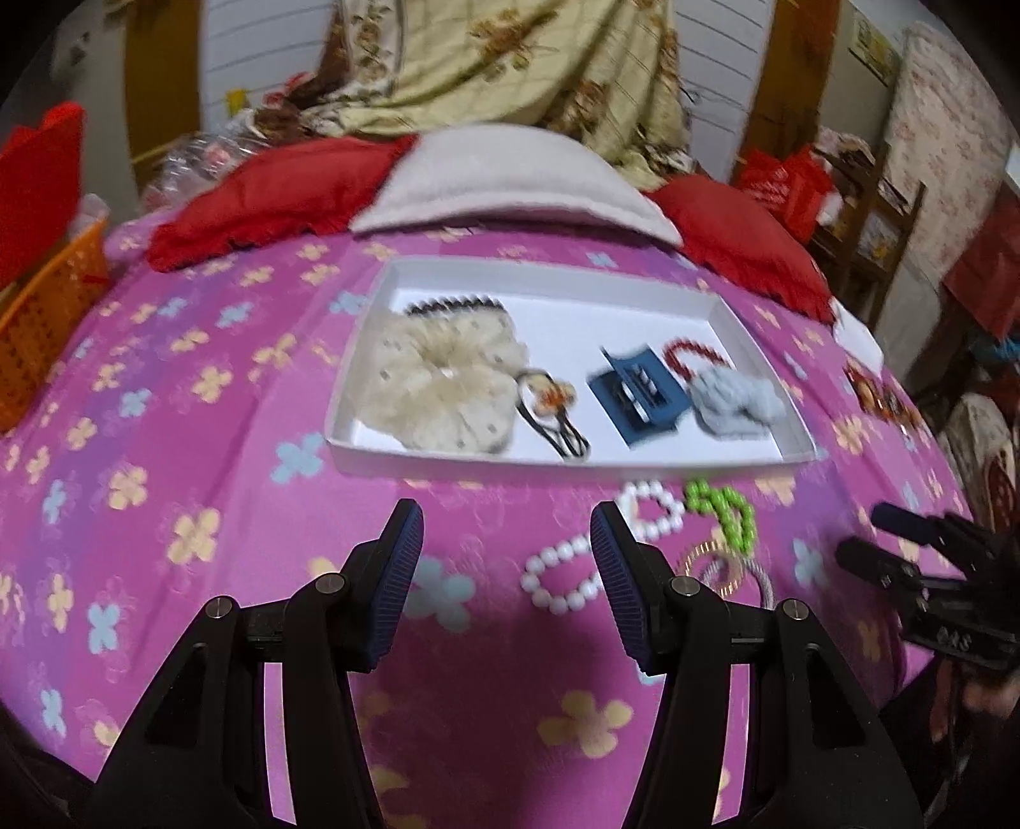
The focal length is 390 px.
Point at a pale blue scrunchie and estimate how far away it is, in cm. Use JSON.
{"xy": [734, 404], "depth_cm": 24.3}
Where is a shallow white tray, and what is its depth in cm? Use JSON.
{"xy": [568, 315], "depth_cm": 34.4}
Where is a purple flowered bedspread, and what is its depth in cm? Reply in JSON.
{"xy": [249, 499], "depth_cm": 19.3}
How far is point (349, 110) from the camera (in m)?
0.631
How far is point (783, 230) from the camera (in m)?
0.482
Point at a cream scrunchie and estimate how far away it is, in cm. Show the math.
Location: (440, 389)
Edge pixels: (374, 361), (517, 393)
Apparent span = sqrt((517 - 374)^2 + (393 - 361)^2) = 147 px
True span: about 9.0 cm
Distance from the camera = focal length * true span / apparent span = 390 * 9.0 / 147 = 23.9 cm
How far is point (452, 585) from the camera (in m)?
0.183
